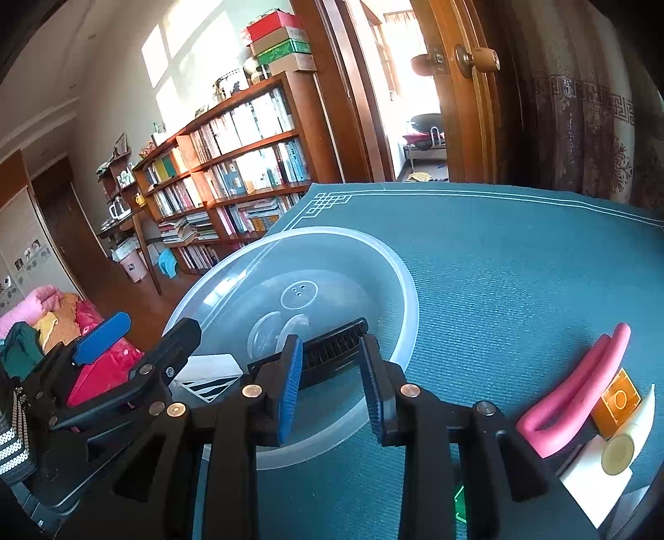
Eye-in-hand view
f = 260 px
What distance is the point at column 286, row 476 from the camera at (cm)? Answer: 11.9 centimeters
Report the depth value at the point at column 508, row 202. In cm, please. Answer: 26.8 centimeters
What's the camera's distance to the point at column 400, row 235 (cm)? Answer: 27.9 centimeters
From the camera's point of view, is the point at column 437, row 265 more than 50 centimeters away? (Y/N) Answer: N
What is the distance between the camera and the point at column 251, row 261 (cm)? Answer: 26.8 centimeters
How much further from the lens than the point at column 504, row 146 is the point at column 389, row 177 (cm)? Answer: 164.7 centimeters
